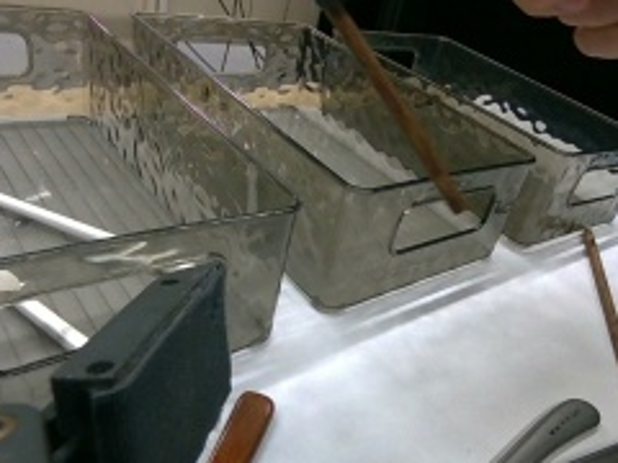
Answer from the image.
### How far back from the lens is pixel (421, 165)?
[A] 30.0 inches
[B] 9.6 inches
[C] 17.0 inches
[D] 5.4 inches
C

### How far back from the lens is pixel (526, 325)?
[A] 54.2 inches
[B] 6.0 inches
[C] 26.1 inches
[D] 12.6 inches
D

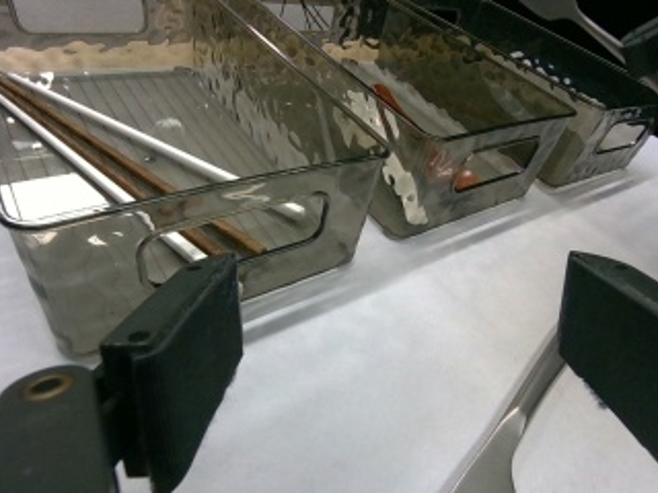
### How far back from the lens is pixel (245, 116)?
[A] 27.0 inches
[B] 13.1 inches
B

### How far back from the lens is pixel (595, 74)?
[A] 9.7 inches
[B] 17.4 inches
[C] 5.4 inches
B

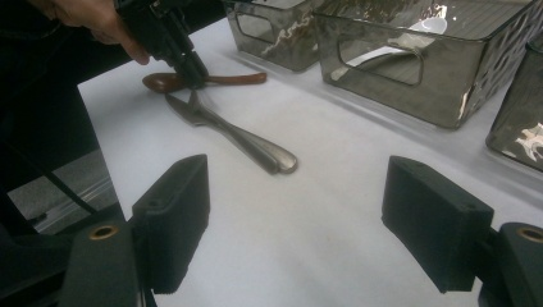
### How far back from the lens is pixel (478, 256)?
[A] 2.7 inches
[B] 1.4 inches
A

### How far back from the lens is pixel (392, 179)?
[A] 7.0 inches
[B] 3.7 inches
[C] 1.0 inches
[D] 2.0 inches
B

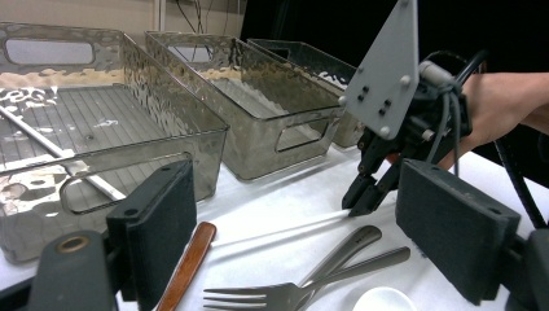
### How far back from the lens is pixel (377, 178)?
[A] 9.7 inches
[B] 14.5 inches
B

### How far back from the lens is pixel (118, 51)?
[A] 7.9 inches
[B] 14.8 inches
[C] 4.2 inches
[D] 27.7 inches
B

